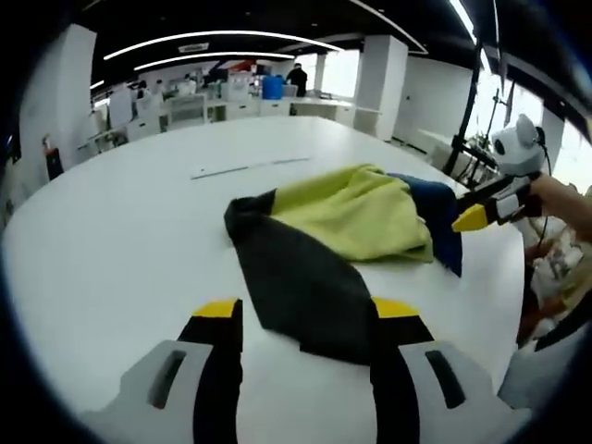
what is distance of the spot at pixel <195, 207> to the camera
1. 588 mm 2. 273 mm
2. 273 mm
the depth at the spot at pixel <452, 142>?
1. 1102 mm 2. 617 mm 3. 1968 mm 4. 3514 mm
2. 617 mm
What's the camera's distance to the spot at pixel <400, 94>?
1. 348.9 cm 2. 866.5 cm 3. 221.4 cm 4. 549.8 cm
1. 348.9 cm
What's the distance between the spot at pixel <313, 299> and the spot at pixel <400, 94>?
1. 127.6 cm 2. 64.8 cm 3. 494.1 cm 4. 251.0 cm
3. 494.1 cm
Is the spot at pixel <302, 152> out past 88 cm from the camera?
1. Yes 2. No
2. No
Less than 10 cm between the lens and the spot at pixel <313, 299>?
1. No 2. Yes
1. No
